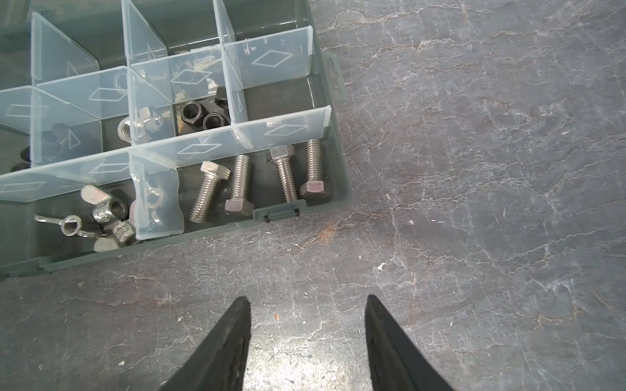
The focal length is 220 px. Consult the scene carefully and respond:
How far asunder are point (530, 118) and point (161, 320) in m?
0.39

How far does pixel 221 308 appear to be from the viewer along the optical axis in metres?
0.19

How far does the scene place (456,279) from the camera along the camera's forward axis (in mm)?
194

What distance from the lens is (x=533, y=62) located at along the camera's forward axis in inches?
8.89

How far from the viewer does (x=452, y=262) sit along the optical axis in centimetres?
19.6

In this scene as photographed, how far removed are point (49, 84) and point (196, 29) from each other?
0.12 meters

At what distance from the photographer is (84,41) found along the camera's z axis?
0.683 ft

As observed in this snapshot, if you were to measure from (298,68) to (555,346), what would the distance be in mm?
319

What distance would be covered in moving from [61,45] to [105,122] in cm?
6.4

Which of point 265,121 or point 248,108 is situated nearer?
point 265,121

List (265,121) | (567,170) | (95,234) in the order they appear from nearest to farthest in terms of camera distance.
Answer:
(265,121) → (95,234) → (567,170)

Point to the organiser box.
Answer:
(341, 169)

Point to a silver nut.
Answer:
(126,129)

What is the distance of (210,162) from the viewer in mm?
186

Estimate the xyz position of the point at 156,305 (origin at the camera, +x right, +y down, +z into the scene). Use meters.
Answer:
(-0.134, 0.099, 0.196)

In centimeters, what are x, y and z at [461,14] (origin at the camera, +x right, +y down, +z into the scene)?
(16.6, -17.5, 23.6)

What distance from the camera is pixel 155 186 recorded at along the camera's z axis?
0.17 metres

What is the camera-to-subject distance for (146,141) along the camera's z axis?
0.560 feet

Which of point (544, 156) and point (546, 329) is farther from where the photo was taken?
point (544, 156)
